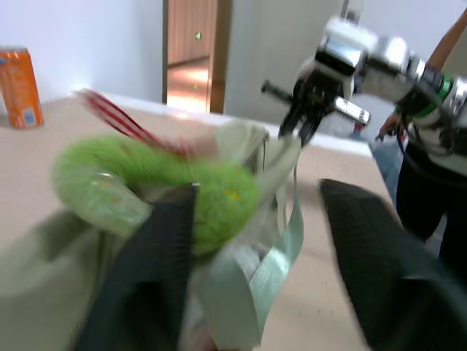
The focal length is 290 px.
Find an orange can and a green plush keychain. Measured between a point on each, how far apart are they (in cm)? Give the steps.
Orange can: pixel (18, 87), depth ≈ 53.0 cm
Green plush keychain: pixel (232, 188), depth ≈ 10.8 cm
Offset across the image ≈ 44.4 cm
Depth offset = 53.0 - 10.8 = 42.2 cm
Total distance = sqrt(offset across the image^2 + depth offset^2) = sqrt(44.4^2 + 42.2^2) = 61.3 cm
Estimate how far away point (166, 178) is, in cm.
10.9
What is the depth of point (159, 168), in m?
0.11
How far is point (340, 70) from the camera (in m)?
0.28
